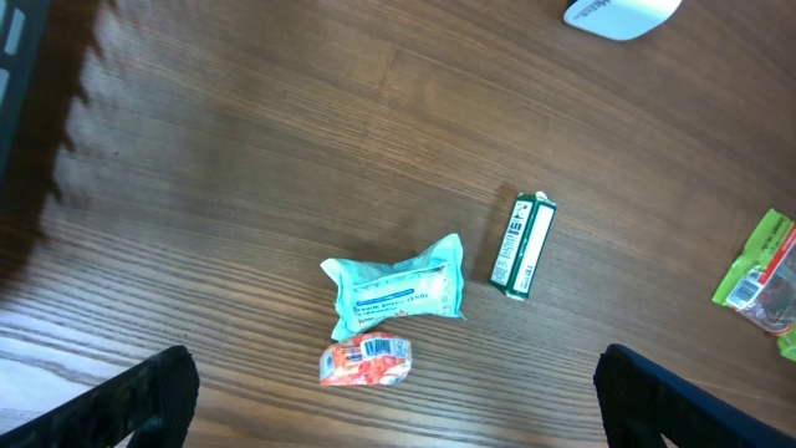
From the wrist camera view, how far is the orange packet at 368,360 from the fingertips? A rough figure will do. Reply in plain English.

Around 25 centimetres to the orange packet at 368,360.

Should the jaws be shifted right to match up with the teal packet at 413,286?

yes

The teal packet at 413,286: still ahead of the fingertips after they advance 10 centimetres in the direction they face?

yes

